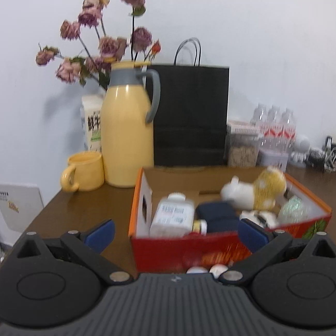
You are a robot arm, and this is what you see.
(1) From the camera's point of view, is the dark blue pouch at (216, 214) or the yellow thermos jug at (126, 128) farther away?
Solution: The yellow thermos jug
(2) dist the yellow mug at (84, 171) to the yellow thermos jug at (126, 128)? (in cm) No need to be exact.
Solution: 15 cm
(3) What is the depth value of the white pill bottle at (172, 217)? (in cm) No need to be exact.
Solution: 30 cm
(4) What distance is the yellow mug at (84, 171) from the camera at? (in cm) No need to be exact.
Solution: 45 cm
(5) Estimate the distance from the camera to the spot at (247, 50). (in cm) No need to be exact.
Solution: 58 cm
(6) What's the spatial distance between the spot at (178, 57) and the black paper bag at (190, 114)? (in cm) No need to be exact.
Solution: 23 cm
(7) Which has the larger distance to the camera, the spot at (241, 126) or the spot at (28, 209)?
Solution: The spot at (28, 209)
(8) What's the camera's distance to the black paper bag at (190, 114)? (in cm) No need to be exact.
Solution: 57 cm
